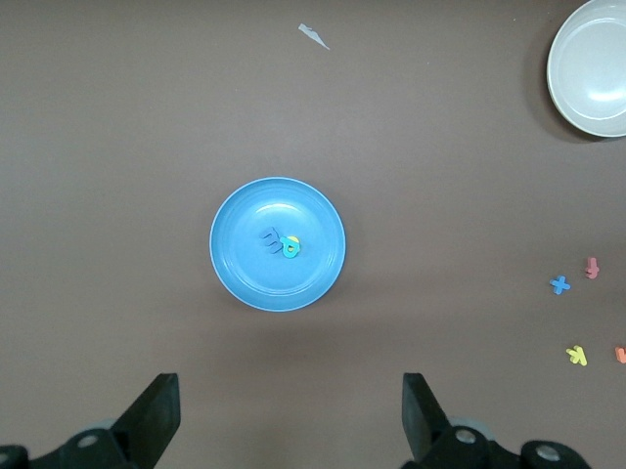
- true distance the point at column 258, row 149 to the point at column 524, row 383: 560 mm
- the point at column 74, row 119 distance from viewpoint: 549 mm
- straight-line distance the point at column 74, row 119 to the point at column 105, row 248: 193 mm
- spatial distance the point at column 302, row 252 to the point at column 170, row 177: 226 mm
- the point at column 105, row 248 depth: 568 mm
- the point at column 524, row 383 depth estimate: 606 mm
- estimated depth of the point at column 255, row 422: 600 mm
